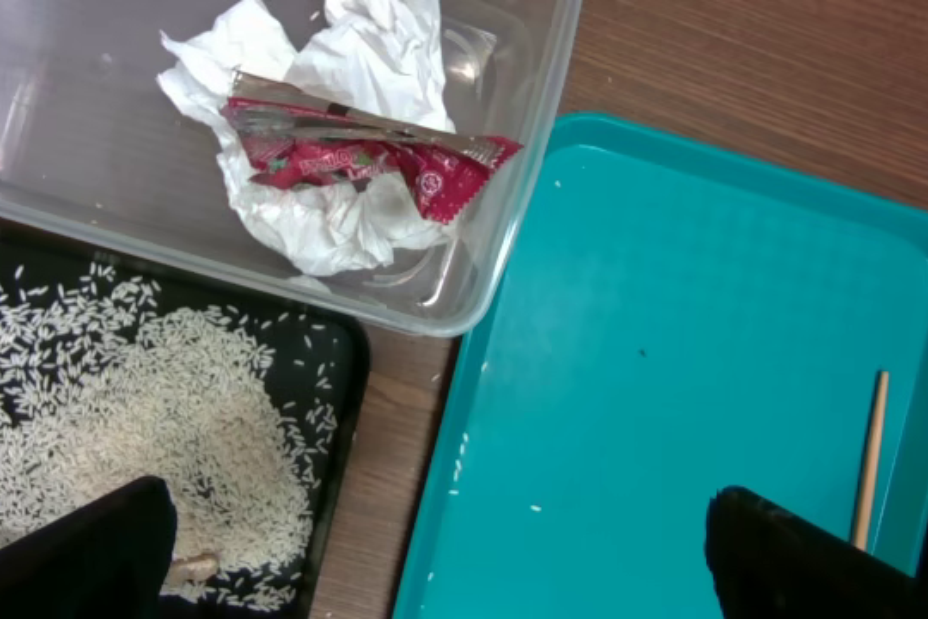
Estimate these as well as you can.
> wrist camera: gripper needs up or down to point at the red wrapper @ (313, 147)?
Up.
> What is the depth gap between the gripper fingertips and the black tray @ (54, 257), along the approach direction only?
20.6 centimeters.
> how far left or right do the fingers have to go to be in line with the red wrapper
5.9 centimeters left.
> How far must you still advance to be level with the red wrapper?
19.3 centimeters.
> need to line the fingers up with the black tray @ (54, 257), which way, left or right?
Left.
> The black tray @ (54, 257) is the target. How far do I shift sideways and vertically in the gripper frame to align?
20.7 centimeters left, 3.1 centimeters down.
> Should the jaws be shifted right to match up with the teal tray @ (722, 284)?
Yes.
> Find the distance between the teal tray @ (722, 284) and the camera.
33.6 centimeters.
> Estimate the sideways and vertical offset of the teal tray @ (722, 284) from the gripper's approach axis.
16.9 centimeters right, 6.1 centimeters down.
